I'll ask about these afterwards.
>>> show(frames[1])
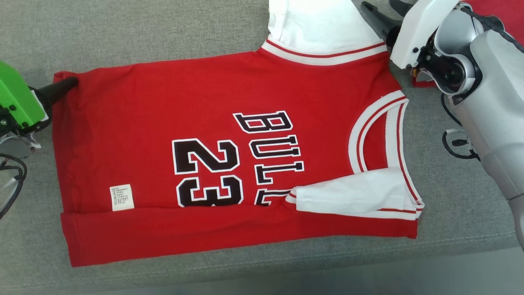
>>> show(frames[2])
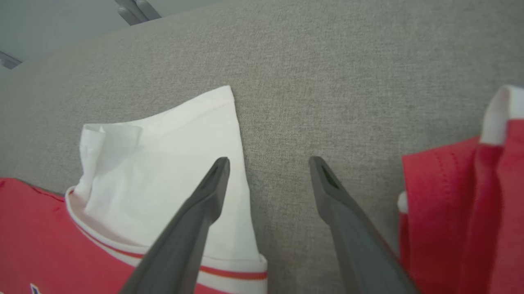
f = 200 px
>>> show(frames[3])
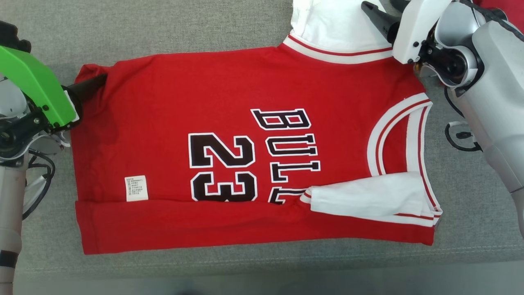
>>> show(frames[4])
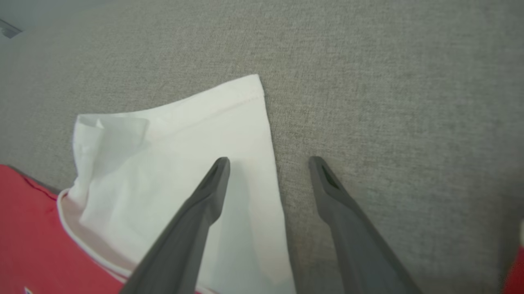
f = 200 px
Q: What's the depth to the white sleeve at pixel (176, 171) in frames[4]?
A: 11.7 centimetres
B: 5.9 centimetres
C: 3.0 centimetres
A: A
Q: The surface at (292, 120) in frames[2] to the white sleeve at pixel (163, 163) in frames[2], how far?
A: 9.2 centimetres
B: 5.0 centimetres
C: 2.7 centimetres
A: A
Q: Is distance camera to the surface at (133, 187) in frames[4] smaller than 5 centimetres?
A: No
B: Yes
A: A
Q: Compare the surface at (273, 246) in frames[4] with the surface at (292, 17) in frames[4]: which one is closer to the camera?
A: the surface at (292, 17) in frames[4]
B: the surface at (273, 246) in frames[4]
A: B
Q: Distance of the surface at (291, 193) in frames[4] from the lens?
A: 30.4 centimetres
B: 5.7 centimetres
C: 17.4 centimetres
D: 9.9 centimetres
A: D
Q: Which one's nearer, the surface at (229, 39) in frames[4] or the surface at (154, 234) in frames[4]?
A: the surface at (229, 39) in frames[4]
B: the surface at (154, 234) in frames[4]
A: B
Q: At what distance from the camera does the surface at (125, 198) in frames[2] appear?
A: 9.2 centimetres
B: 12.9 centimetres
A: B
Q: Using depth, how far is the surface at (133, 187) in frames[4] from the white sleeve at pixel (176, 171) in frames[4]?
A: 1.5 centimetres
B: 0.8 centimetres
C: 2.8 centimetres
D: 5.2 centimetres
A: C
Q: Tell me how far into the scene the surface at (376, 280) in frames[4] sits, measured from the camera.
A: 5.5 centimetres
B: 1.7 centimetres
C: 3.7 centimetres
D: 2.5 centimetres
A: A
